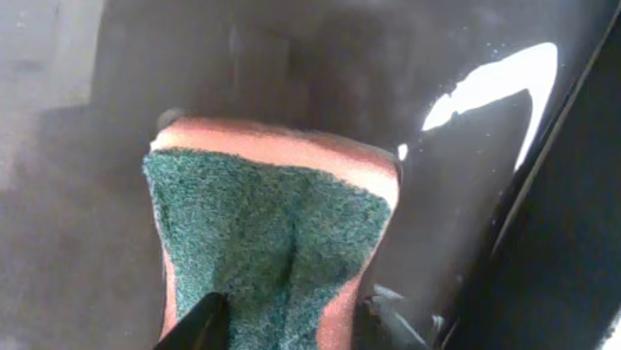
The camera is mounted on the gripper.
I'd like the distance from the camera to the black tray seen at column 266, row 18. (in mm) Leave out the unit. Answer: 111
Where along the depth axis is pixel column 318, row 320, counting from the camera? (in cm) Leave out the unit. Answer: 9.4
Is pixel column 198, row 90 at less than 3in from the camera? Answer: no
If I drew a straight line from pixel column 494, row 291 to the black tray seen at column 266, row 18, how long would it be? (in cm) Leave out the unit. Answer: 8.7
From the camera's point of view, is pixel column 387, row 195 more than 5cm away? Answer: yes
